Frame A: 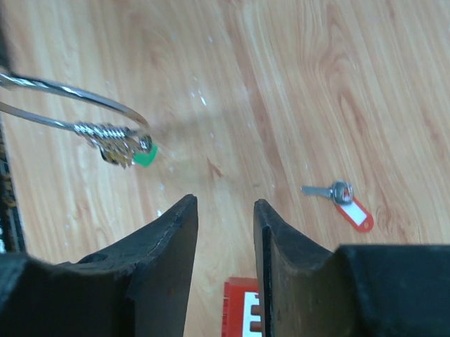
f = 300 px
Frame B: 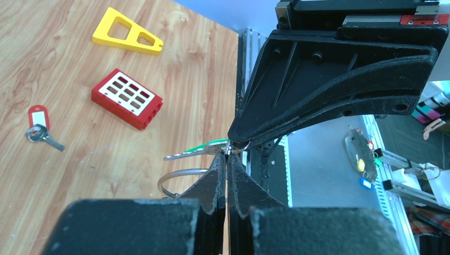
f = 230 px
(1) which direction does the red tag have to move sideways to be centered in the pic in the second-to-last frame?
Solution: left
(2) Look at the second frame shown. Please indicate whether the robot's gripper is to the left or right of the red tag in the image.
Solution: right
